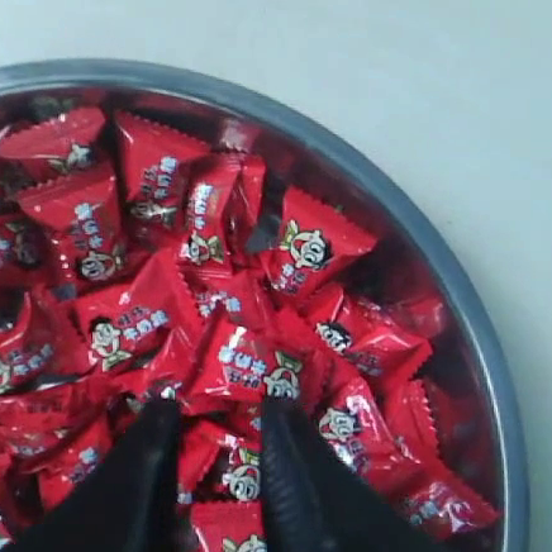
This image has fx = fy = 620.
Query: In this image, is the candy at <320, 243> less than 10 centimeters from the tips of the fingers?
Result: Yes.
